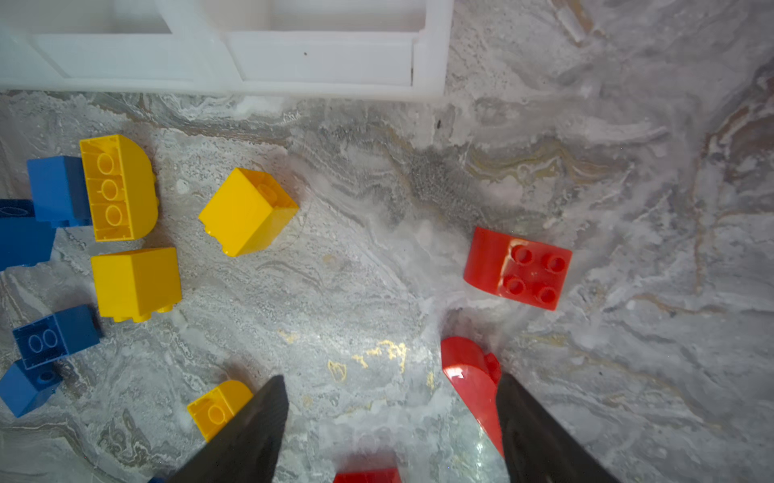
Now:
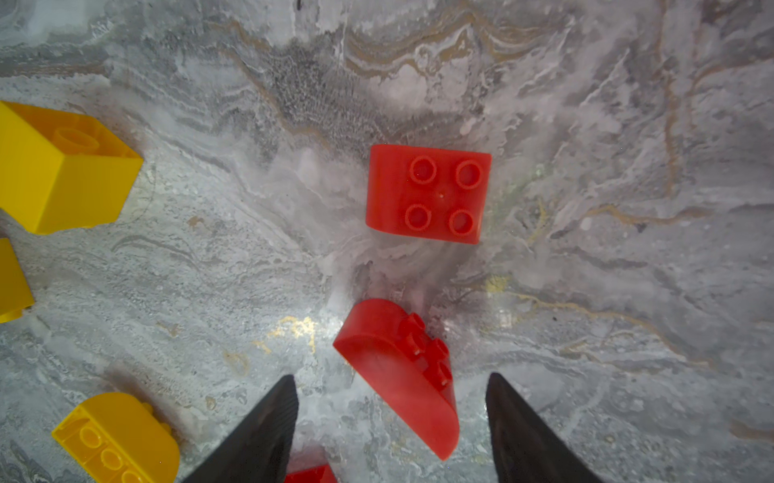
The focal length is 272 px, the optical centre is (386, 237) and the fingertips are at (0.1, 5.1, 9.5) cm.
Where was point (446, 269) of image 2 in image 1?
[519, 322]
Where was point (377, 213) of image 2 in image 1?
[479, 276]
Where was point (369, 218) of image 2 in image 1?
[469, 278]
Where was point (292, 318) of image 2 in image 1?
[390, 342]
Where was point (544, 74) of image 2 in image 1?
[609, 197]
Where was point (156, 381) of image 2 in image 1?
[265, 376]
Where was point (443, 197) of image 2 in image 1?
[534, 275]
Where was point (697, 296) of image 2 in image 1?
[713, 372]
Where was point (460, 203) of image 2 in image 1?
[547, 282]
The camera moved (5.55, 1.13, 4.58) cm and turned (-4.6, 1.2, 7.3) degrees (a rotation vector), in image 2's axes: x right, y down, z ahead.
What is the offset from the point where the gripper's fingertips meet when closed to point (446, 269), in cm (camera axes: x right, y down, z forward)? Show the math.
Same point in image 1: (519, 322)
Lens distortion: small
Corrected for the turn = (519, 322) rotated by (4.6, -1.2, -7.3) degrees = (518, 281)
Shift in x = 518 − 446 = 72 px
Pixels from centre = 518 − 386 = 132 px
Depth = (focal length × move right − pixels from centre × move ahead) / shift = (272 × 5.55 − 132 × 4.58) / 72 = (1509.6 − 604.56) / 72 = 905.04 / 72 = 12.6 cm
Right of the camera = (x − centre x) × depth / focal length = (446 − 386) × 12.6 / 272 = 2.8 cm
Down from the camera = (y − centre y) × depth / focal length = (269 − 237) × 12.6 / 272 = 1.5 cm
From the fingertips = (right, down, depth) − fingertips = (2.8, 1.5, 12.6) − (0.1, 5.1, 9.5) = (2.7, -3.6, 3.1) cm
Between the fingers? no
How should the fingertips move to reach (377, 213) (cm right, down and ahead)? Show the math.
Same point in image 1: (479, 276)
Lens distortion: small
Corrected for the turn = (479, 276) rotated by (4.6, -1.2, -7.3) degrees = (475, 242)
Shift in x = 475 − 377 = 98 px
Pixels from centre = 475 − 386 = 89 px
Depth = (focal length × move right − pixels from centre × move ahead) / shift = (272 × 5.55 − 89 × 4.58) / 98 = (1509.6 − 407.62) / 98 = 1101.98 / 98 = 11.2 cm
Right of the camera = (x − centre x) × depth / focal length = (377 − 386) × 11.2 / 272 = -0.4 cm
Down from the camera = (y − centre y) × depth / focal length = (213 − 237) × 11.2 / 272 = -1.0 cm
From the fingertips = (right, down, depth) − fingertips = (-0.4, -1.0, 11.2) − (0.1, 5.1, 9.5) = (-0.5, -6.1, 1.7) cm
Between the fingers? no
